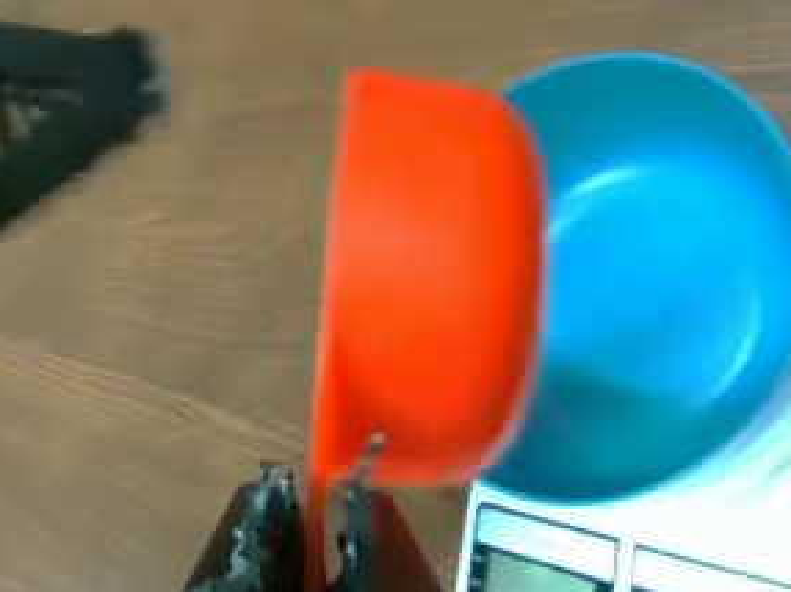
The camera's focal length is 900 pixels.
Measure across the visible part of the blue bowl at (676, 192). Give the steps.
Real size ≈ 15.5 cm
Opposite edges: (645, 486), (667, 58)
Size in the image = √((667 − 645)² + (486 − 58)²) = 429 px
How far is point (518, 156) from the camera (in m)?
0.11
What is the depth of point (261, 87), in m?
0.66
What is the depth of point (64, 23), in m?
0.92
